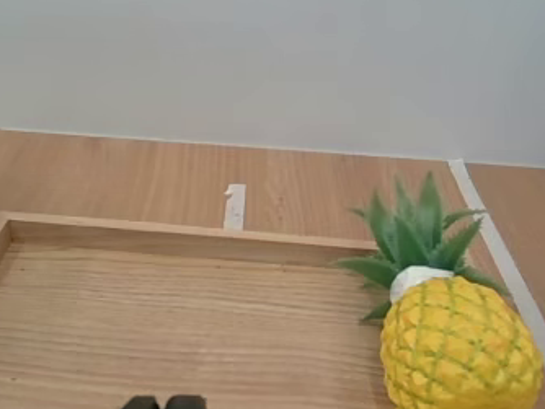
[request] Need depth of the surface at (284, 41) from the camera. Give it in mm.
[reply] 445 mm.
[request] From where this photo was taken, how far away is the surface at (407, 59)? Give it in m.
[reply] 0.452 m.
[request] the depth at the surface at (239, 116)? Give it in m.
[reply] 0.474 m.
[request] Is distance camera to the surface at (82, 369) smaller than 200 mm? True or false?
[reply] False.
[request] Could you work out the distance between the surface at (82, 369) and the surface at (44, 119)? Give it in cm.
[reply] 26.2 cm.
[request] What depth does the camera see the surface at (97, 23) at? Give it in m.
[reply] 0.437 m.
